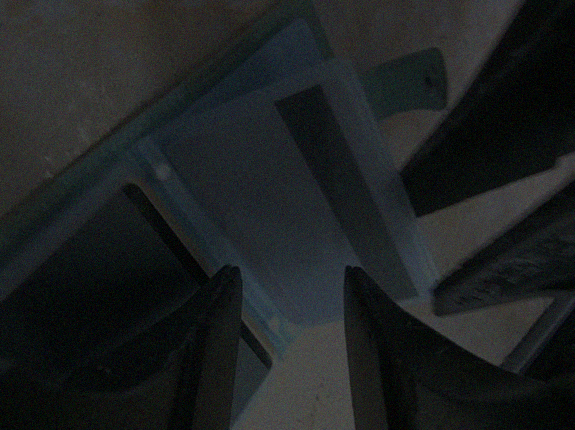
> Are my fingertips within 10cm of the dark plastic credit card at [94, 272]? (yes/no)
yes
